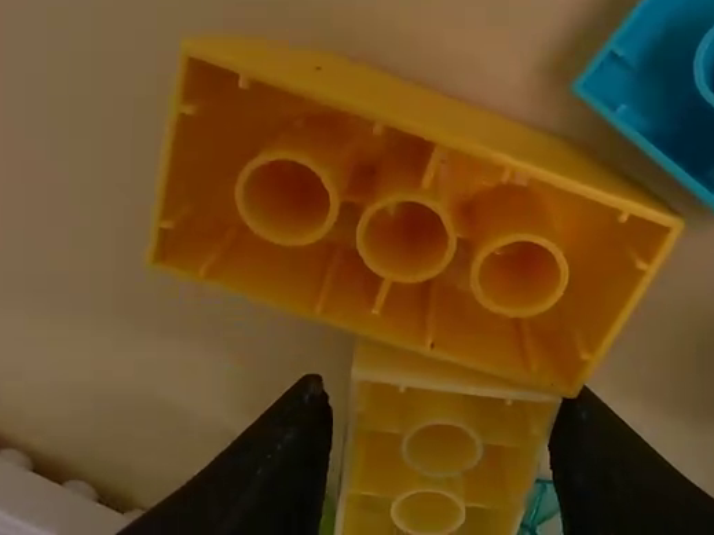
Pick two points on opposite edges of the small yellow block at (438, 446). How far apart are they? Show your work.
Real span ≈ 3.1 cm
Edge pixels: (348, 438), (538, 455)
Apparent span = √((538 − 348)² + (455 − 438)²) = 191 px
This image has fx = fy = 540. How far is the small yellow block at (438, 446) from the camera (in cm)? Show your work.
Depth = focal length × real span ÷ apparent span = 540 × 3.1 ÷ 191 = 8.8 cm
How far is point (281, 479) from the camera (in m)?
0.07
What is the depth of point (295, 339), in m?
0.11
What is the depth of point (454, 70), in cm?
8.3
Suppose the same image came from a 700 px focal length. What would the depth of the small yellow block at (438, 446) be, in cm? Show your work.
Depth = focal length × real span ÷ apparent span = 700 × 3.1 ÷ 191 = 11.4 cm
